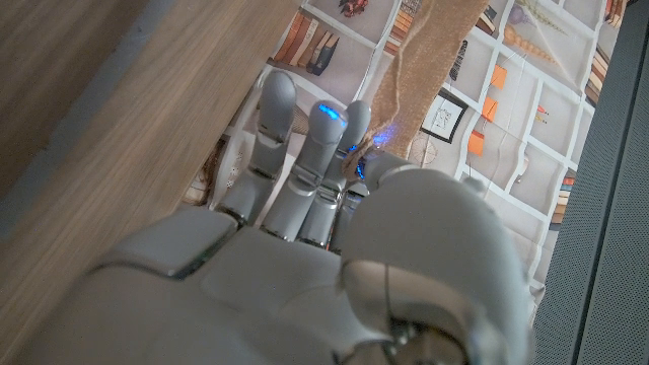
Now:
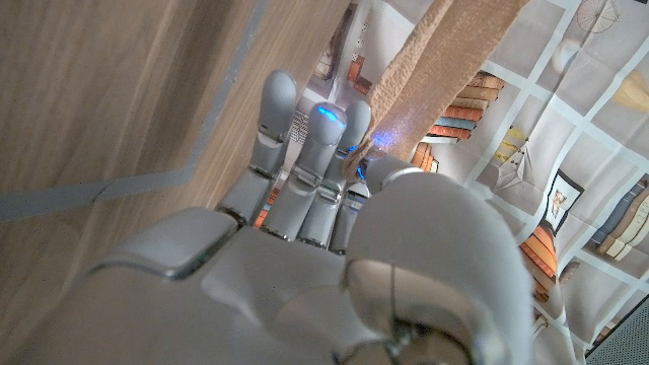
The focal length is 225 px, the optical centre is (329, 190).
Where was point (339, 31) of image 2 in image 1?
[212, 159]
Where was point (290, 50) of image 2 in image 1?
[119, 206]
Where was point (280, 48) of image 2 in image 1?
[93, 214]
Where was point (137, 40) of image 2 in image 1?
out of view
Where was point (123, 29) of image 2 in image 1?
out of view
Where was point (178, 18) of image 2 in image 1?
out of view
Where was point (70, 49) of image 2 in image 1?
out of view
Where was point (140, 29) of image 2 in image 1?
out of view
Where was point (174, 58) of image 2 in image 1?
out of view
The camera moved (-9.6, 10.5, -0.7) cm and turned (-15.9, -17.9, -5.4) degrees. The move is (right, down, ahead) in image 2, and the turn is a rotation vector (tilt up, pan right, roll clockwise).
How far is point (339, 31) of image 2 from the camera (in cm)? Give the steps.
Match in image 1: (212, 159)
Lens distortion: small, but non-square pixels can throw off triangulation
Depth ≈ 46.5 cm
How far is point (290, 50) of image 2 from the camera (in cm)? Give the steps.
Match in image 1: (119, 206)
Lens distortion: small, but non-square pixels can throw off triangulation
Depth ≈ 33.0 cm
